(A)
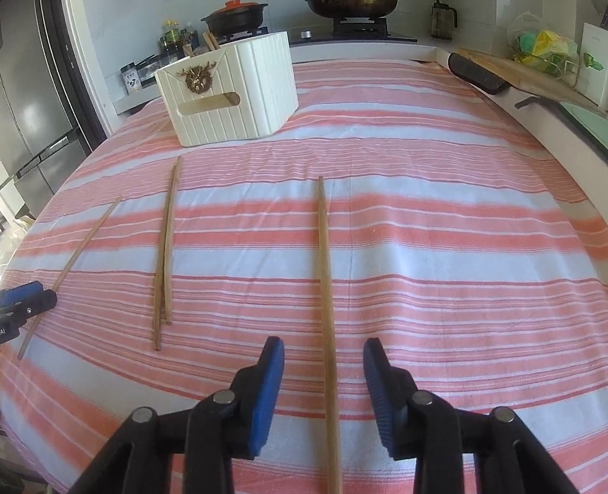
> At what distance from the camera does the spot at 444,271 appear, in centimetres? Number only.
16.2
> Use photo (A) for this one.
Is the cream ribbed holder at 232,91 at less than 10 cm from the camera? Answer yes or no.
No
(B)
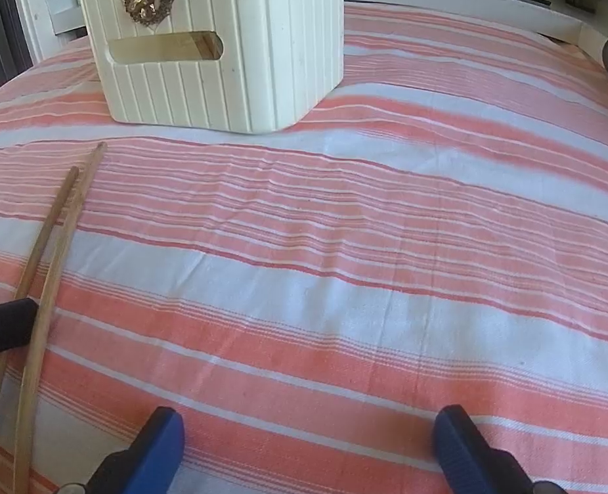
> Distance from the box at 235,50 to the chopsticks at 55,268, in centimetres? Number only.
14.5
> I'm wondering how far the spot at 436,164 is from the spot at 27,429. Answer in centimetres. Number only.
22.5
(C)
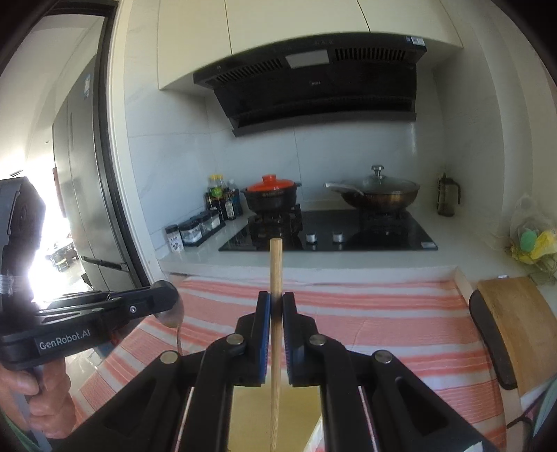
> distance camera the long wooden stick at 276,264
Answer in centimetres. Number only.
12.2
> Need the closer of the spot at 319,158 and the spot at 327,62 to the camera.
spot at 327,62
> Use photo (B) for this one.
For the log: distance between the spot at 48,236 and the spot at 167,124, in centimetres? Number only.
11.6
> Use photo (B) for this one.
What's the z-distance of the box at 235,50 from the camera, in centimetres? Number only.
20.2
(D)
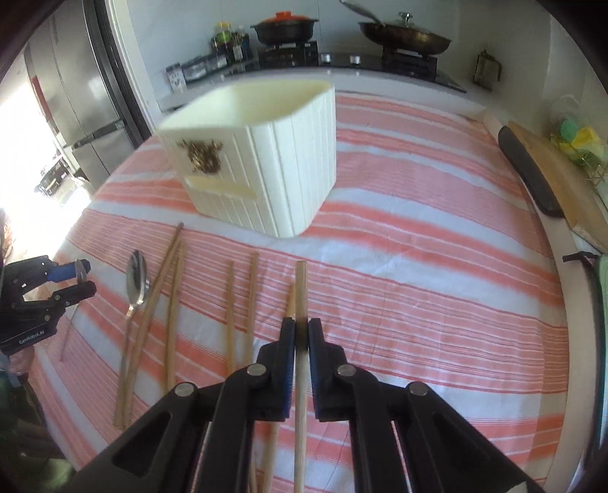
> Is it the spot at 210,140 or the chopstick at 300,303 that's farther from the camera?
spot at 210,140
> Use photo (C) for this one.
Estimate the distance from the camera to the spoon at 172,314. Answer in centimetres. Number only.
15.4
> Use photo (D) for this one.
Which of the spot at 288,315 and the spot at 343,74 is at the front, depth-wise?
spot at 288,315
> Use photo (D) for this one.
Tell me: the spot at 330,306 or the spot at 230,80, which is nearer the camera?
spot at 330,306
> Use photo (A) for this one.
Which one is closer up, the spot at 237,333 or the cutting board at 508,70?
spot at 237,333
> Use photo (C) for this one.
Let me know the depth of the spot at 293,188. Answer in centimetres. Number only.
81.2
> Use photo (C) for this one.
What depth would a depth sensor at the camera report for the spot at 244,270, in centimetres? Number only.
63.9
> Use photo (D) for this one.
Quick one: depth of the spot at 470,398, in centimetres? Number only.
13.2
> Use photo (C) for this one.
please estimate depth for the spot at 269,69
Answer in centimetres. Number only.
64.8
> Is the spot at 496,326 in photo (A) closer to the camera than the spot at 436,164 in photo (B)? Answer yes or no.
Yes
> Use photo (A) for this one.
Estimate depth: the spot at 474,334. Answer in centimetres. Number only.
13.0
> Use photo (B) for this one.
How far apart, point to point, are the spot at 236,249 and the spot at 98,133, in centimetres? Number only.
17.8
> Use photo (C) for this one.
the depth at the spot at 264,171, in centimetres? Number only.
109.6
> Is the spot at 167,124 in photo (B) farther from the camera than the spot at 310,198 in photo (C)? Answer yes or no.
No
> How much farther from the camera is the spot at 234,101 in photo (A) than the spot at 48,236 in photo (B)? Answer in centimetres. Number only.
11.4
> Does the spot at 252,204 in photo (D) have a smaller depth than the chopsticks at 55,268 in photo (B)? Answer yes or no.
No
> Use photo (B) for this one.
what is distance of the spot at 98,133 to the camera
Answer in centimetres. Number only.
26.2
